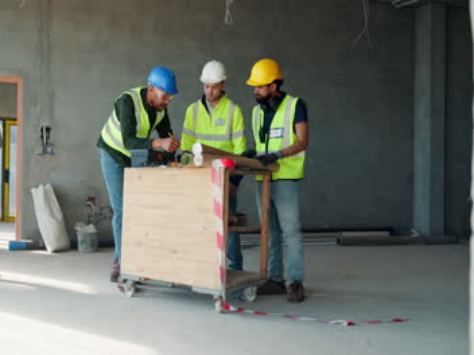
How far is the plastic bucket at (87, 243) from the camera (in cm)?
598.4
